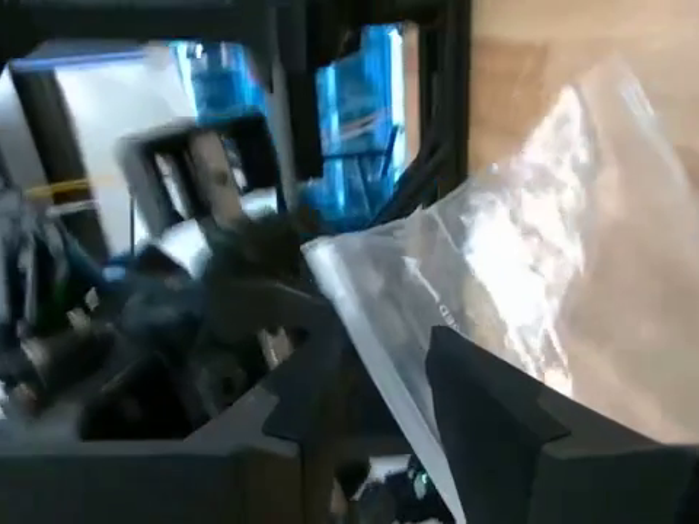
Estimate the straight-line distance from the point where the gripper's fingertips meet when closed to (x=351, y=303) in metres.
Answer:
0.039

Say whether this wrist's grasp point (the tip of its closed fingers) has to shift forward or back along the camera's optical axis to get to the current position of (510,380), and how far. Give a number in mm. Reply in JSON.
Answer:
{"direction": "back", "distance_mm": 33}

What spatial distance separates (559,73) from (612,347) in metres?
0.163

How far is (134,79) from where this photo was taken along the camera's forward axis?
276.3cm

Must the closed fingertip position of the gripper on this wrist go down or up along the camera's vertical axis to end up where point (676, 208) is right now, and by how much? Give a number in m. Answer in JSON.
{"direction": "up", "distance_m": 0.043}

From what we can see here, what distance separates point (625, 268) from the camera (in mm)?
250

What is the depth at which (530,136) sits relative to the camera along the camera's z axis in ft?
1.030

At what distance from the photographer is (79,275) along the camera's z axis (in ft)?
0.788

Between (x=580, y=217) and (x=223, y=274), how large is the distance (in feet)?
0.701

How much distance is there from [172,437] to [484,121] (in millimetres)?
324

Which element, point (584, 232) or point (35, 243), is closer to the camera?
point (35, 243)

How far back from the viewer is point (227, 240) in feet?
0.521

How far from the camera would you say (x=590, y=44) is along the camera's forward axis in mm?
252

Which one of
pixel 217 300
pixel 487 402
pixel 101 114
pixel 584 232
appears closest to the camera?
pixel 487 402

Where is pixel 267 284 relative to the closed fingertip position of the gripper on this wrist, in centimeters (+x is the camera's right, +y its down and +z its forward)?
(-3.6, -1.1, 4.5)

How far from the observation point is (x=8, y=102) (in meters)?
2.603

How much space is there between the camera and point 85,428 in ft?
0.468

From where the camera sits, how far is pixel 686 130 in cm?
20.2

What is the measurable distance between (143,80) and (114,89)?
0.579 feet

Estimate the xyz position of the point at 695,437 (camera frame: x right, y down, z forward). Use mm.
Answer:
(161, 82, 220)

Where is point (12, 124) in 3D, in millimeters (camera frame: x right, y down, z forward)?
(-1932, -788, 2647)

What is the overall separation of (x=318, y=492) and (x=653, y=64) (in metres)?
0.236

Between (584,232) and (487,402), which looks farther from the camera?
(584,232)

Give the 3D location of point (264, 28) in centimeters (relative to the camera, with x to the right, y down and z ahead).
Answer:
(-6.3, -17.1, 34.3)

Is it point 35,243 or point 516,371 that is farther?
point 35,243

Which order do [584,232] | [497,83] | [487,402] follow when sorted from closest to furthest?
[487,402] < [584,232] < [497,83]

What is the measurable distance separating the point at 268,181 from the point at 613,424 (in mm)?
160
